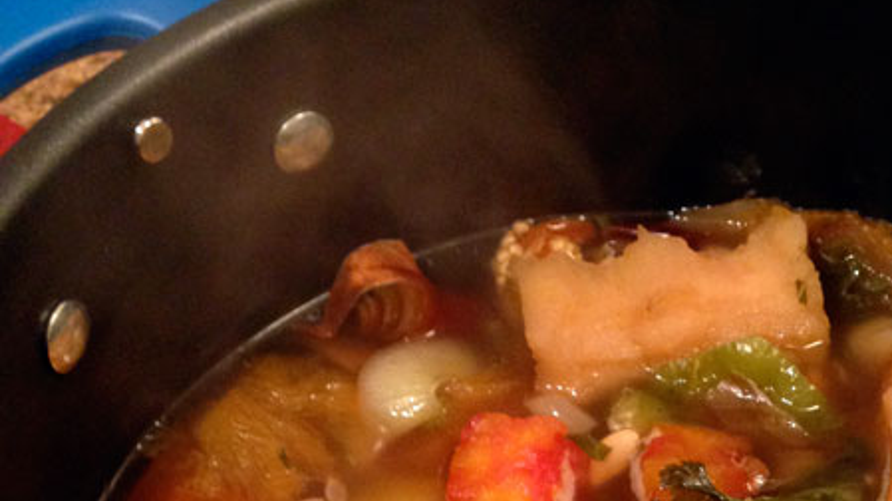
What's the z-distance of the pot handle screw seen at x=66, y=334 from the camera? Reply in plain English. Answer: The distance between the lens and the pot handle screw seen at x=66, y=334 is 40.0 cm.
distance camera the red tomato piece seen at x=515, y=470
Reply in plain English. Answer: The red tomato piece seen at x=515, y=470 sits 41.6 cm from the camera.
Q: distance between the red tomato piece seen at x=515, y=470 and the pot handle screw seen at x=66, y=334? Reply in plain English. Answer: The distance of the red tomato piece seen at x=515, y=470 from the pot handle screw seen at x=66, y=334 is about 8.4 cm.
